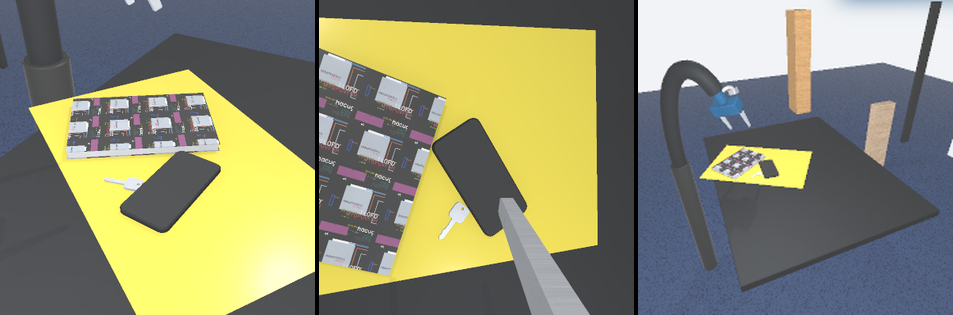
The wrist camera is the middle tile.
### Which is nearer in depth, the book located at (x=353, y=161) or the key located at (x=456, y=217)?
The book.

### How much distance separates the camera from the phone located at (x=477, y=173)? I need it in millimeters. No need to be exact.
355 millimetres.

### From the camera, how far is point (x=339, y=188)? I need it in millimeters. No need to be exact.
288 millimetres.

